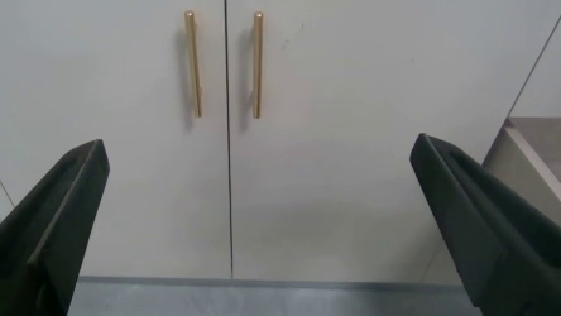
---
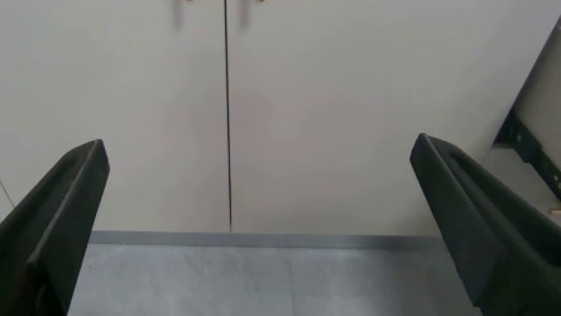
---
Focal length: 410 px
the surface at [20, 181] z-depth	58.1 cm
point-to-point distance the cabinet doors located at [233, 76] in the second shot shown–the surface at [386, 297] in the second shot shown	49.6 cm
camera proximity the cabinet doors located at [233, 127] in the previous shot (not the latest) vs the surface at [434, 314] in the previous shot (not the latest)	the cabinet doors located at [233, 127] in the previous shot (not the latest)
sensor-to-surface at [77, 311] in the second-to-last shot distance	80.1 cm
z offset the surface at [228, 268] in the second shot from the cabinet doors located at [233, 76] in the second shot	24.2 cm
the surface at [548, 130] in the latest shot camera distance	56.6 cm
